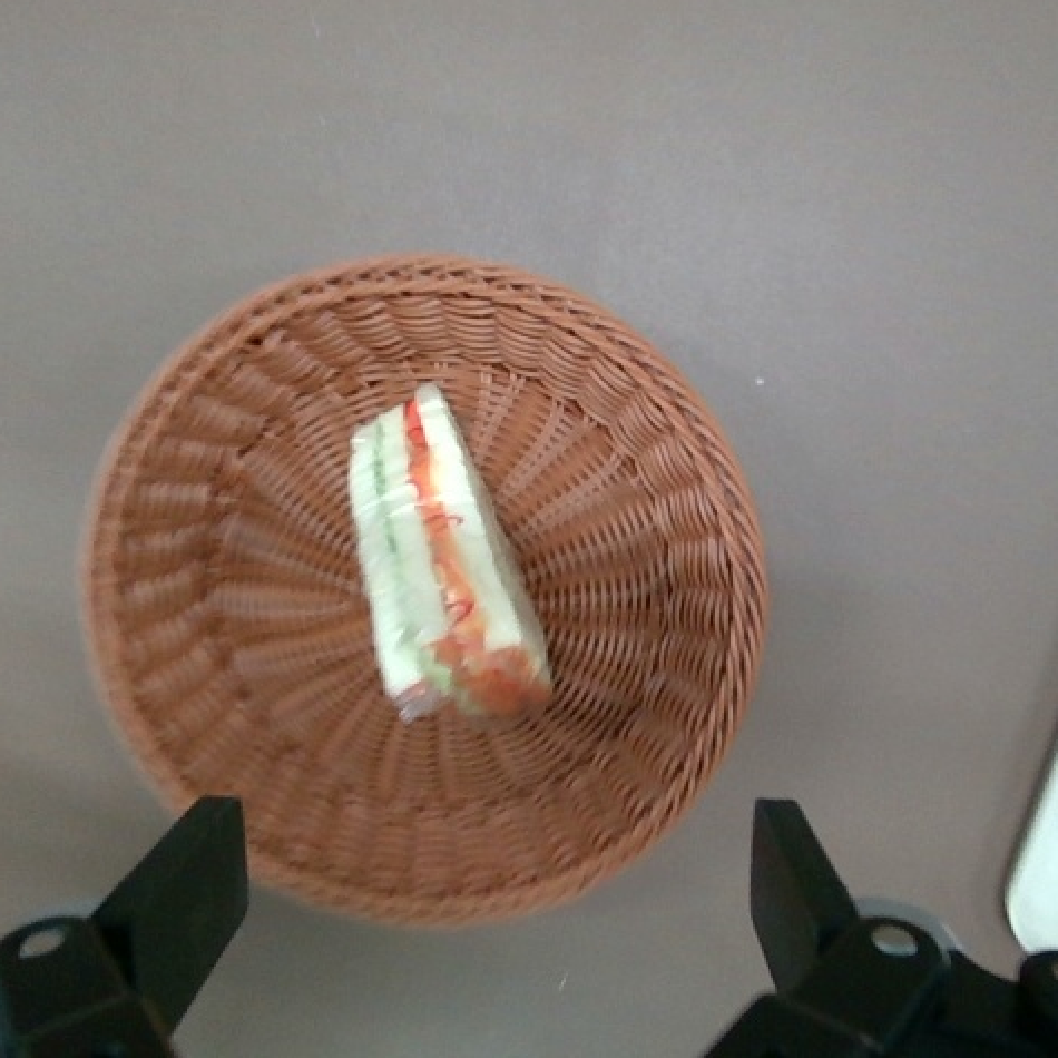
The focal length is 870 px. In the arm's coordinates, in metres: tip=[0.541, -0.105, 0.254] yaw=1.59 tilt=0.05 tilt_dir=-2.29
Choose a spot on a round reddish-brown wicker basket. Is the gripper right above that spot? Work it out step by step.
Round reddish-brown wicker basket: pixel (223, 602)
Going straight down, the gripper lands at: (558, 575)
Offset right in the image ≈ -0.161 m
Offset up in the image ≈ -0.013 m
Image right, in the arm's axes = (cos(yaw), sin(yaw)) = (cos(1.59), sin(1.59)) = (-0.019, 1.000)
Image up, in the arm's axes = (-sin(yaw), cos(yaw)) = (-1.000, -0.019)
Move = offset right × image right + offset up × image up = -0.161 × (-0.019, 1.000) + (-0.013) × (-1.000, -0.019) = (0.016, -0.161) m
Target = tip + move = (0.541, -0.105) + (0.016, -0.161) = (0.557, -0.266) m
Length of the move = √(0.016² + (-0.161)²) = 0.162 m
Lined up (within 0.02 m)? 0.162 ≥ 0.02, so no
